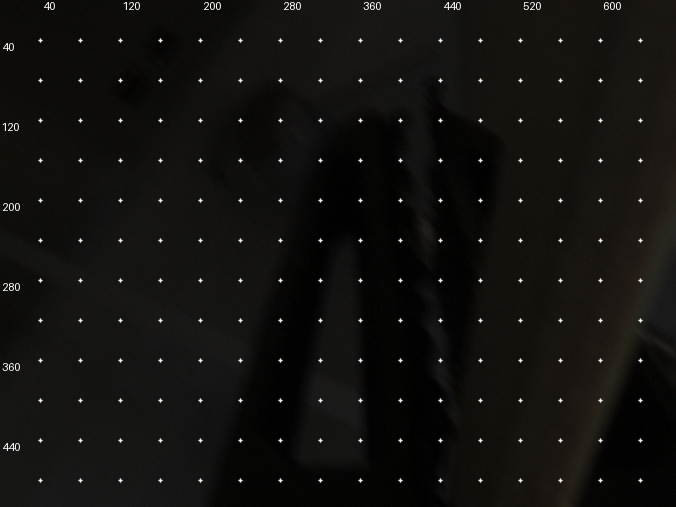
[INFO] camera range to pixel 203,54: 22.8 inches.
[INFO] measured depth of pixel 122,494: 23.6 inches.
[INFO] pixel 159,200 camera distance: 22.3 inches.
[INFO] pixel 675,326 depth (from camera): 23.2 inches.
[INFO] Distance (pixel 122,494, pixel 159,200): 6.7 inches.
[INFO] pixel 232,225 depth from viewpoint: 24.4 inches.
